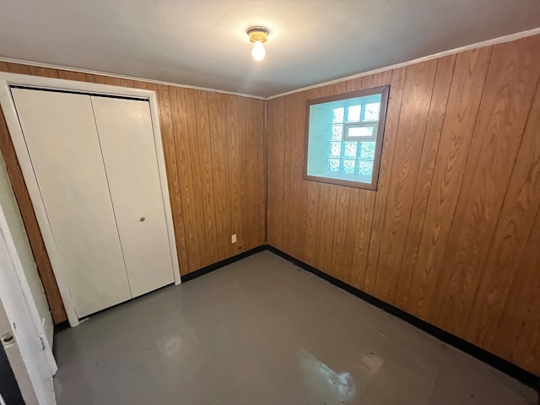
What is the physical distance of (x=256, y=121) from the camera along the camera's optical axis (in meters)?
2.75

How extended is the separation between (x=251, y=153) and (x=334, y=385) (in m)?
2.39

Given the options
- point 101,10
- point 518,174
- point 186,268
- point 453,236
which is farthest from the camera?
point 186,268

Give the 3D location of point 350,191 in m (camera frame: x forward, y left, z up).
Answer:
(2.14, -0.80, 0.11)

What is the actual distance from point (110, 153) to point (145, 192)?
44cm

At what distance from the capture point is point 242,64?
1.60 m

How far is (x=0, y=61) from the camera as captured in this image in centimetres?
142

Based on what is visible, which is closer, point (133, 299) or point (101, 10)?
point (101, 10)

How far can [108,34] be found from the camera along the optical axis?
112 cm

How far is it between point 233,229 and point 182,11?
229 cm

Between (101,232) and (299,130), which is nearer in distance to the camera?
(101,232)

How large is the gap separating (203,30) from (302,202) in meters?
1.91

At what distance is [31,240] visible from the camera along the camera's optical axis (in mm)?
1674

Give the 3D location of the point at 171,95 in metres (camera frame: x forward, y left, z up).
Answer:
(2.11, 0.96, 1.04)

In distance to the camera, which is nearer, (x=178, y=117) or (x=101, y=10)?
(x=101, y=10)

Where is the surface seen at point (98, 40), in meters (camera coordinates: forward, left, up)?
(1.19, 0.95, 0.89)

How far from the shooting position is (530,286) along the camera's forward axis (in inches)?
53.4

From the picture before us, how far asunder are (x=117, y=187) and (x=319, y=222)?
6.76ft

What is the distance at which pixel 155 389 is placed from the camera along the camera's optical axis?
141 centimetres

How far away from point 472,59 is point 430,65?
221 millimetres

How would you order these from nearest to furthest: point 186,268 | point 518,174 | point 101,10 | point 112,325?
1. point 101,10
2. point 518,174
3. point 112,325
4. point 186,268

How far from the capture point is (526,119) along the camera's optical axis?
4.10 feet

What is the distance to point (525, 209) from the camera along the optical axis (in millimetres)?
1319
